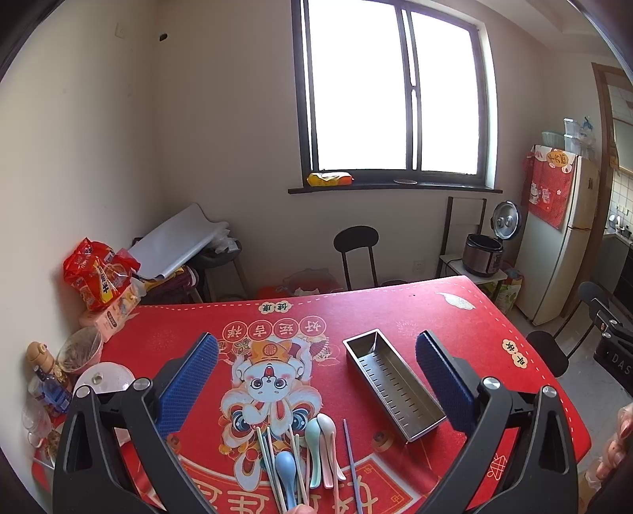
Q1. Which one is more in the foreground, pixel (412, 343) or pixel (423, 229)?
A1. Pixel (412, 343).

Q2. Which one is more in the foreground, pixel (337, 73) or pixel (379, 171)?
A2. Pixel (337, 73).

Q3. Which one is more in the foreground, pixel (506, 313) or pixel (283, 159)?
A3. Pixel (283, 159).

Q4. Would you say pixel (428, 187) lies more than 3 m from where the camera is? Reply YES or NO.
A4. NO.

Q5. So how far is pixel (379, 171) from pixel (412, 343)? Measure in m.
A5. 1.18 m.

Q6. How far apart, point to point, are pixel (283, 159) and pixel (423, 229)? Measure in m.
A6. 0.99 m.

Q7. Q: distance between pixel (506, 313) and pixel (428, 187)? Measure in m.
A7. 1.25 m.

